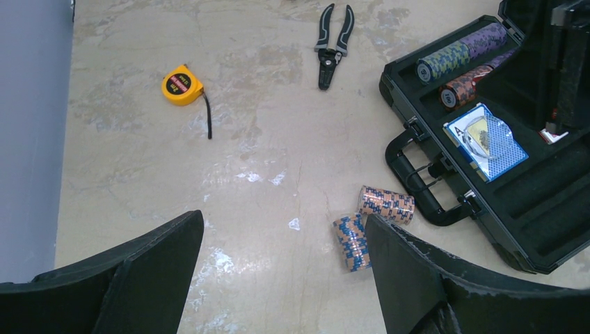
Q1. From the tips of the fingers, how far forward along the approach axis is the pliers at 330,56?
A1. 0.392 m.

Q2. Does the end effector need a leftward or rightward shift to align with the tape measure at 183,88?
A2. Left.

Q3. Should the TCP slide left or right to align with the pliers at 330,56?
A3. Right.

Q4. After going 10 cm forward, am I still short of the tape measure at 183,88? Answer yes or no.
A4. Yes.

